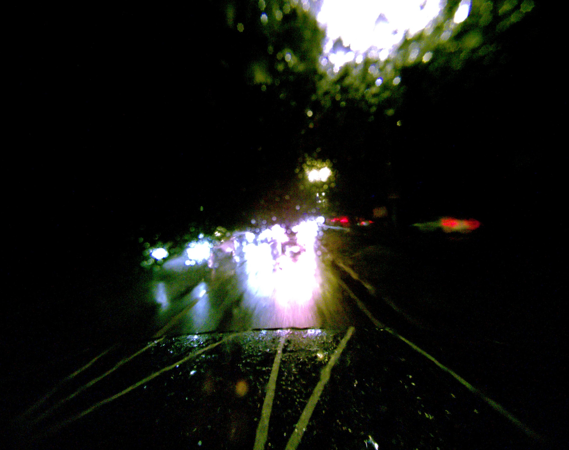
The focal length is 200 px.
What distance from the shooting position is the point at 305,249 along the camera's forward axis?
12.8 metres

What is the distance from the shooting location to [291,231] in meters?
12.0

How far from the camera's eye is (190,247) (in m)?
7.01

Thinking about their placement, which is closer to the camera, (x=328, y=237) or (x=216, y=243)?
(x=216, y=243)

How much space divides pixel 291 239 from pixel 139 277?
24.4 feet

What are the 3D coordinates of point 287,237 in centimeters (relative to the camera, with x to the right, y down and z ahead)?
(13, 62, 1205)

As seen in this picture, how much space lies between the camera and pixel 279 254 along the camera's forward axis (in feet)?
38.4

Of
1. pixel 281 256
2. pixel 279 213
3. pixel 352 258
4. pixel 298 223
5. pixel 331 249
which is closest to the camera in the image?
pixel 352 258

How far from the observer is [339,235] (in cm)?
1673

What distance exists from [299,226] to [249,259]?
14.5ft

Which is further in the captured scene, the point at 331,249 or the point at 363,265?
the point at 331,249

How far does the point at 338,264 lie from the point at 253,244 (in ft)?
37.5

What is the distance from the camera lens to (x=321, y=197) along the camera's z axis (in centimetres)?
3740

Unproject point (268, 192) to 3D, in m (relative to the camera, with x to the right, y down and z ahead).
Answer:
(-5.64, -11.24, 65.25)

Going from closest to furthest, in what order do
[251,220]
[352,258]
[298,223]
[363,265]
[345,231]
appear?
[363,265]
[352,258]
[298,223]
[345,231]
[251,220]

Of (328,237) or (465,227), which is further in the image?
(328,237)

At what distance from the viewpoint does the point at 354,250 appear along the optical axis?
985 centimetres

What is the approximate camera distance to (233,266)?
8306 mm

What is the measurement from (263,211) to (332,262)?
165ft

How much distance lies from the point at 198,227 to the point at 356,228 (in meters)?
23.0

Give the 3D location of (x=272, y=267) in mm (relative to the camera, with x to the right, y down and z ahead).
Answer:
(-523, 1569, 7818)

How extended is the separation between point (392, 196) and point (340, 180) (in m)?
7.29

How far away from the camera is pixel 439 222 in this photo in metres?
15.2
